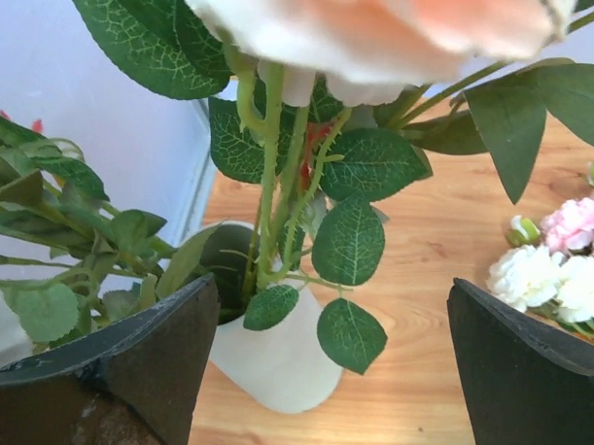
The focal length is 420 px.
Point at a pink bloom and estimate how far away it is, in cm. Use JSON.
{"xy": [571, 225], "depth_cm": 41.1}
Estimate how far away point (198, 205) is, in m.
0.545
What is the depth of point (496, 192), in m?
0.497
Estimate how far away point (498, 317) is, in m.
0.106
